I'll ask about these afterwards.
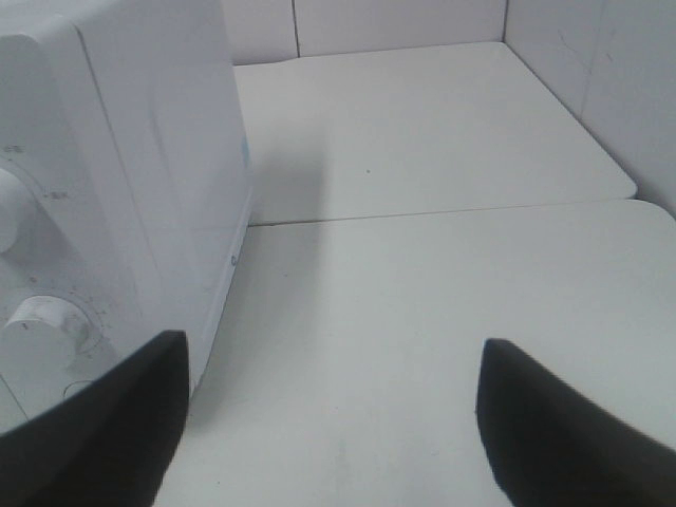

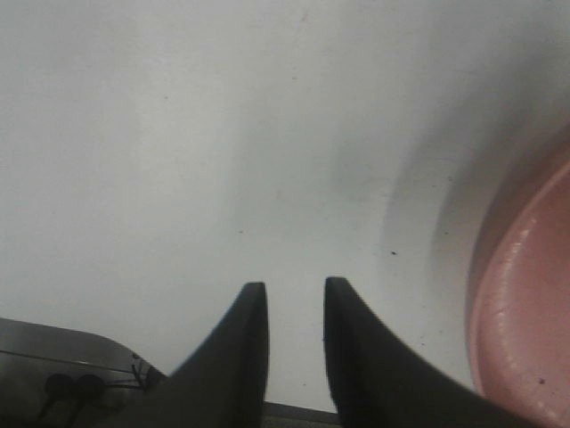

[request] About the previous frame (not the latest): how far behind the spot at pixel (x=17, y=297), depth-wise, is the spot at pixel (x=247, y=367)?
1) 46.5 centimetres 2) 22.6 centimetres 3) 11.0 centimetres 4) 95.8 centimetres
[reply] 3
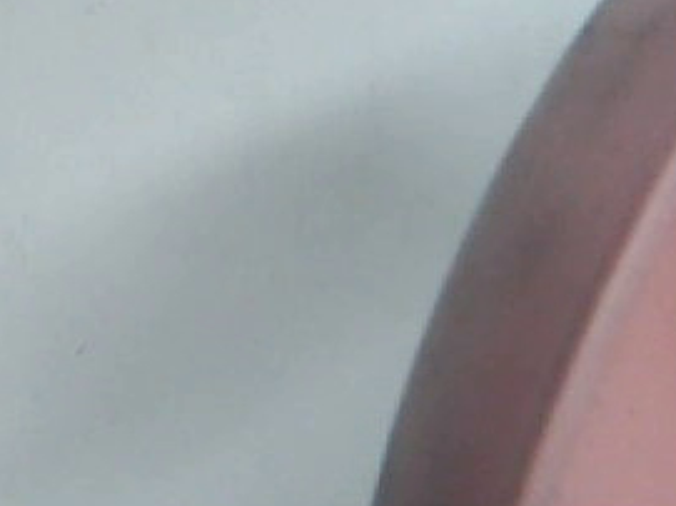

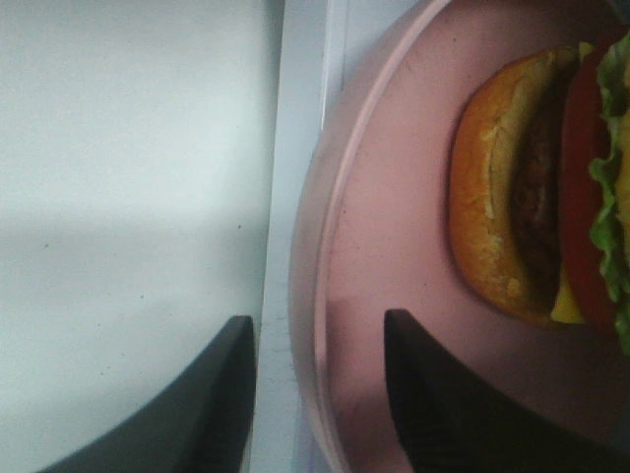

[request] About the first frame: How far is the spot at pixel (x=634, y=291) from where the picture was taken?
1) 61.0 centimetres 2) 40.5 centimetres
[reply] 2
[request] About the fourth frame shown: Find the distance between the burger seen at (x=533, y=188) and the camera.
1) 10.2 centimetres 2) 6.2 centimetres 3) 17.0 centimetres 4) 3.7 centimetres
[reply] 3
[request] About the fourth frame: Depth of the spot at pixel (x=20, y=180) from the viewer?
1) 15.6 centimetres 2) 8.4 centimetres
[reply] 1
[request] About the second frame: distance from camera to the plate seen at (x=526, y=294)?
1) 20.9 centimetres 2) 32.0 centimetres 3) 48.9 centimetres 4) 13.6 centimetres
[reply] 1
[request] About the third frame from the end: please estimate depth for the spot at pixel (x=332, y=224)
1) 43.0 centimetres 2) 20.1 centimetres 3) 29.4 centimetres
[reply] 2
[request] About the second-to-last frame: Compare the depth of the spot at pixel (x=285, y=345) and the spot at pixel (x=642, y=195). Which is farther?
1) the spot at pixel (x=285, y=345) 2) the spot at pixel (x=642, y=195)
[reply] 1
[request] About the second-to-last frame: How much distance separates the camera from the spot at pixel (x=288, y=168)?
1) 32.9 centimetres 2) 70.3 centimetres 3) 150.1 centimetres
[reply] 1
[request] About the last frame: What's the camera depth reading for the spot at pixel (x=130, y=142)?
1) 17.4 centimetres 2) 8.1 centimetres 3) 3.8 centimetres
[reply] 1
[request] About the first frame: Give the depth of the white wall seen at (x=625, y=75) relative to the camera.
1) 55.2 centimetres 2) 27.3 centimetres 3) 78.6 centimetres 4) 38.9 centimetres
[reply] 1
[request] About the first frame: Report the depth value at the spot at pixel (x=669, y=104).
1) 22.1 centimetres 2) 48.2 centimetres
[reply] 2
